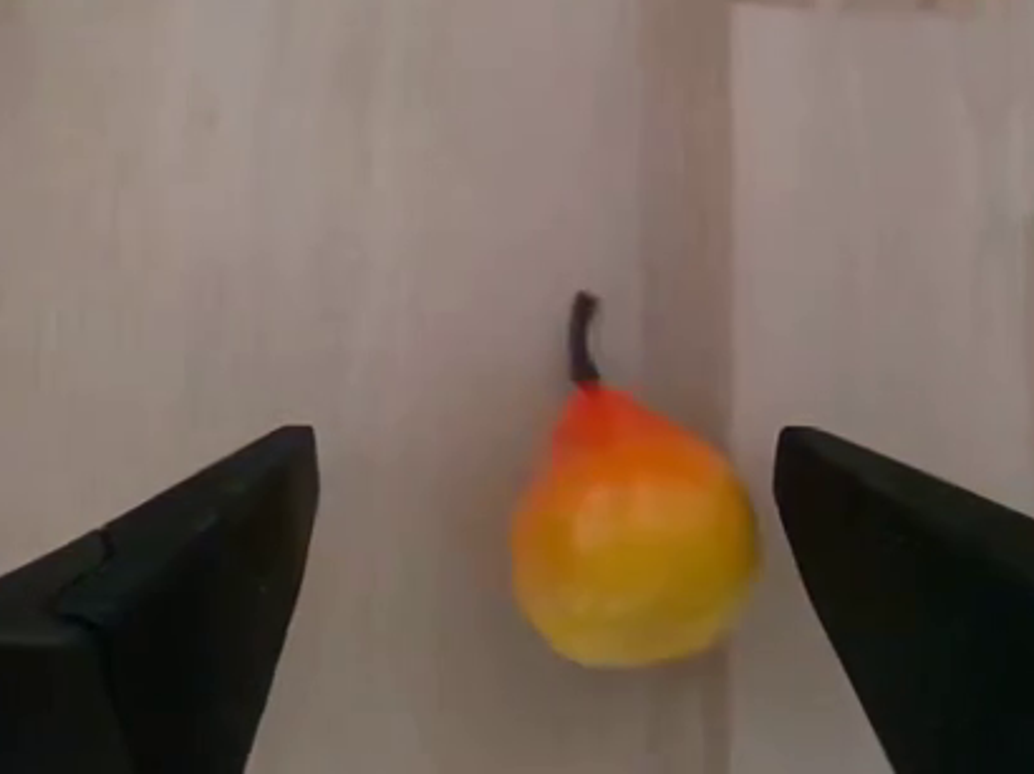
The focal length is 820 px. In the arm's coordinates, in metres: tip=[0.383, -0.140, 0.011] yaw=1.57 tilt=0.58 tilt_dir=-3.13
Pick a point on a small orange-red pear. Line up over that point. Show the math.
Small orange-red pear: pixel (631, 535)
Where the gripper would land: (553, 470)
Error right in the image ≈ 0.008 m
Error up in the image ≈ -0.009 m
Image right, in the arm's axes = (cos(yaw), sin(yaw)) = (cos(1.57), sin(1.57)) = (0.001, 1.000)
Image up, in the arm's axes = (-sin(yaw), cos(yaw)) = (-1.000, 0.001)
Move = error right · image right + error up · image up = 0.008 · (0.001, 1.000) + (-0.009) · (-1.000, 0.001) = (0.009, 0.008) m
New position = tip + move = (0.383, -0.140) + (0.009, 0.008) = (0.392, -0.132) m
Length of the move = √(0.009² + 0.008²) = 0.012 m
Lined up before moving (within 0.02 m)? 0.012 < 0.02, so yes
